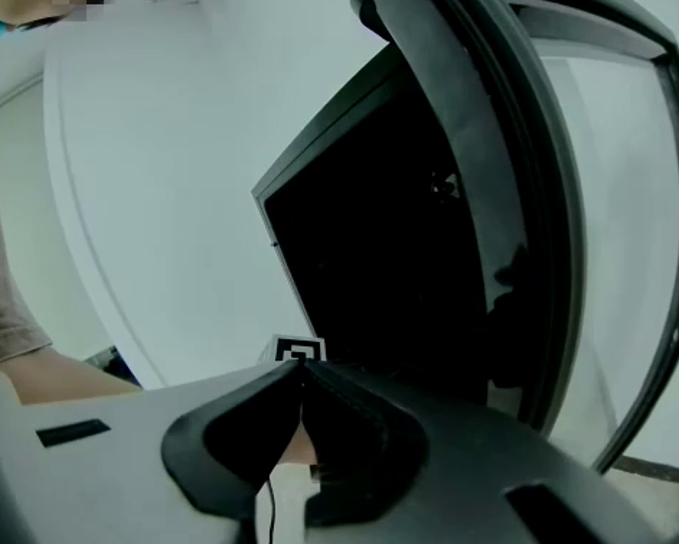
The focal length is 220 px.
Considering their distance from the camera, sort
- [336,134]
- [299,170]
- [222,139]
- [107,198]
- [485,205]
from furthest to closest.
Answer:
[222,139], [107,198], [299,170], [336,134], [485,205]

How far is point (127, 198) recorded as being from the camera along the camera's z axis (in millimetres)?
601

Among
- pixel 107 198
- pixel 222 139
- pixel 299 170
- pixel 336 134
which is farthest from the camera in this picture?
pixel 222 139

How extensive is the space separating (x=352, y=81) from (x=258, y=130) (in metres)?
1.011

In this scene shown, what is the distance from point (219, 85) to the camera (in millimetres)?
744

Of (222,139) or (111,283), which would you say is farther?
(222,139)

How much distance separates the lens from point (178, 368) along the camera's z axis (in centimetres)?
75.7

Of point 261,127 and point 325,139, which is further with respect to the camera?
point 261,127

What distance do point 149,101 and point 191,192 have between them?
0.516 meters

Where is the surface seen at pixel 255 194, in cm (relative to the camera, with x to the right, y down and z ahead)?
(-14.5, -13.7, 34.8)

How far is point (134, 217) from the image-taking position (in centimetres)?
62.8

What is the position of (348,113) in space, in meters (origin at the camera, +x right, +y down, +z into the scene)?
(0.010, -0.117, 0.138)

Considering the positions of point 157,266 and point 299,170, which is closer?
point 299,170

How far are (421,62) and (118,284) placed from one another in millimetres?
1066

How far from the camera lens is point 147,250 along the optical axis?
0.670m

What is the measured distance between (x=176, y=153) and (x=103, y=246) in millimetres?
504

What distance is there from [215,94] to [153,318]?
108.4 centimetres

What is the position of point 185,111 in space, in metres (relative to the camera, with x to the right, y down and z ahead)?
(-0.686, -0.726, 0.679)

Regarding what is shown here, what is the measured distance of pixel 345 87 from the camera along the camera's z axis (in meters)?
0.126

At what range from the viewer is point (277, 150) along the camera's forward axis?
3.019 feet

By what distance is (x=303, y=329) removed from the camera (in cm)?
108.7

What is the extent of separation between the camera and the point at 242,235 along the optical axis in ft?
2.917

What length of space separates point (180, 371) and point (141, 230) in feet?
2.065
